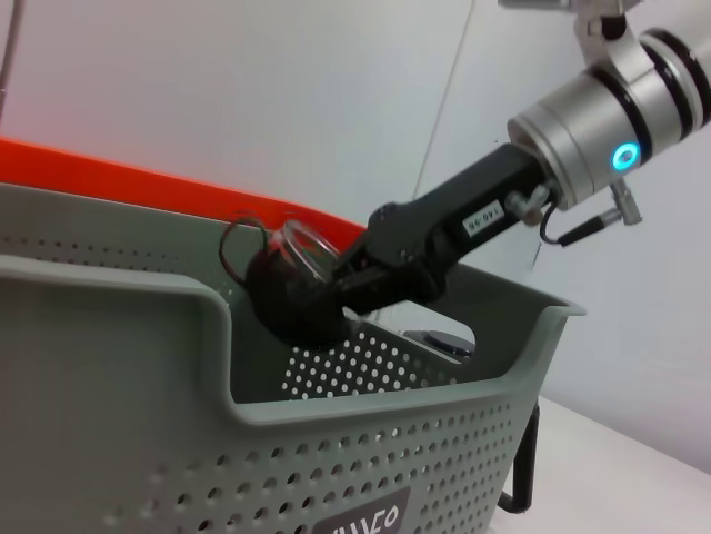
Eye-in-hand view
Can you see whether the spot at column 627, row 398 or the spot at column 469, row 40 is farther from the camera? Use a full sentence.

Between the spot at column 627, row 398 and the spot at column 469, row 40, the one lying at greater depth is the spot at column 627, row 398.

Which one is deeper in the image, the spot at column 17, row 297 or the spot at column 153, row 231? Use a full sentence.

For the spot at column 153, row 231 versus the spot at column 17, row 297, the deeper object is the spot at column 153, row 231.

Depth to the spot at column 633, row 278, please. A rough figure will do. Use a full sentence.

By my estimate, the spot at column 633, row 278 is 931 mm from the camera.

Estimate the distance from the camera to the spot at column 556, row 496. A rough figure will do. Use a full sentence.

Looking through the camera, the spot at column 556, row 496 is about 617 mm away.

